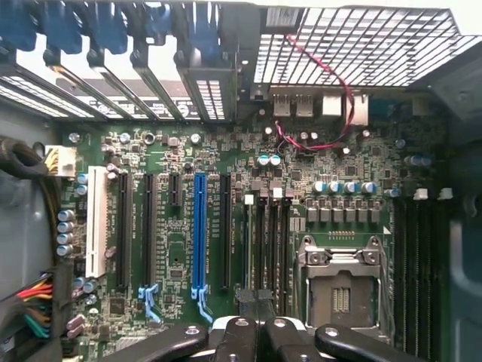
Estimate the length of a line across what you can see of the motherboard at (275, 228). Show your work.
Real size: about 27.4 cm
Edge pixels: (58, 241), (394, 221)
Size in pixels = sqrt((394 - 58)^2 + (241 - 221)^2) = 337 px
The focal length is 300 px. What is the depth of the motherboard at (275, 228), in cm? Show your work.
Distance from the camera = focal length * real size / size in pixels = 300 * 27.4 / 337 = 24.4 cm
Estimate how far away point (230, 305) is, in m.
0.242
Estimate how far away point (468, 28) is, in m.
0.112
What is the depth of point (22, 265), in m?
0.212
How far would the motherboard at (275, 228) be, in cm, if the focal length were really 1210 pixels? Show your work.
Distance from the camera = focal length * real size / size in pixels = 1210 * 27.4 / 337 = 98.4 cm
